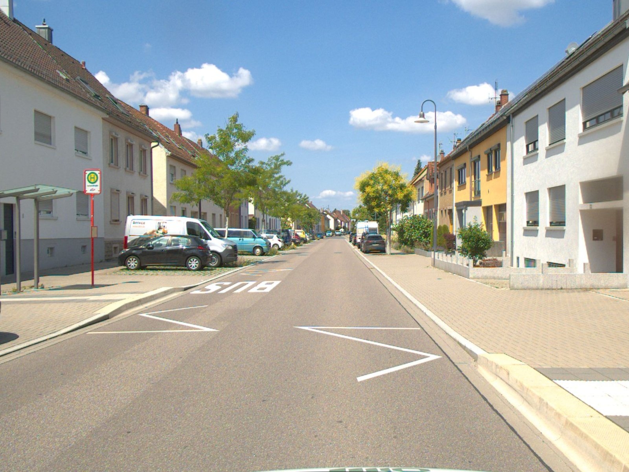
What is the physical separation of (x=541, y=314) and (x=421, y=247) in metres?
34.0

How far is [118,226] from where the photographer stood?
35518 mm

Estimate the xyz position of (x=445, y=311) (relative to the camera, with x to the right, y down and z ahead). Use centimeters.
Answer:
(262, 144, 1260)

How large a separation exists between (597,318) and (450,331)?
9.06 feet

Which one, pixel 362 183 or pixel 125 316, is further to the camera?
pixel 362 183

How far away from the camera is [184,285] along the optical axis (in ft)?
65.9

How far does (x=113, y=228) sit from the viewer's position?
34793 millimetres

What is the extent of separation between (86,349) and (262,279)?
13094 mm

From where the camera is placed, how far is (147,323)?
38.2ft

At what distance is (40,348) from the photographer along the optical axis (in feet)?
30.3

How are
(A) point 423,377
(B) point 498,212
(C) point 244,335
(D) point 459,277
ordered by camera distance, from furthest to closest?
(B) point 498,212
(D) point 459,277
(C) point 244,335
(A) point 423,377

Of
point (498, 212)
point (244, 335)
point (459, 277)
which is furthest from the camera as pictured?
point (498, 212)

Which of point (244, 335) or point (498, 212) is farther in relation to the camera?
point (498, 212)

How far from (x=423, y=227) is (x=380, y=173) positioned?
453 inches

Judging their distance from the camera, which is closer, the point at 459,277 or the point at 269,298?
the point at 269,298

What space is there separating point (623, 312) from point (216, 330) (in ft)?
23.9

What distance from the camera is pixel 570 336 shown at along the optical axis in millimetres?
9044

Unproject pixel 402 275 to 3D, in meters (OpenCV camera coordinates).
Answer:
(3.24, 1.38, 23.21)

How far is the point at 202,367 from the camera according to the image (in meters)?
7.47

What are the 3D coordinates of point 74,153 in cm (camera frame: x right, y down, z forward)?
(-1103, -361, 2981)

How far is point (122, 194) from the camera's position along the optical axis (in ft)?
119

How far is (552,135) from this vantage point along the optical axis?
23.0m

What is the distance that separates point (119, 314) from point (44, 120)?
17192mm
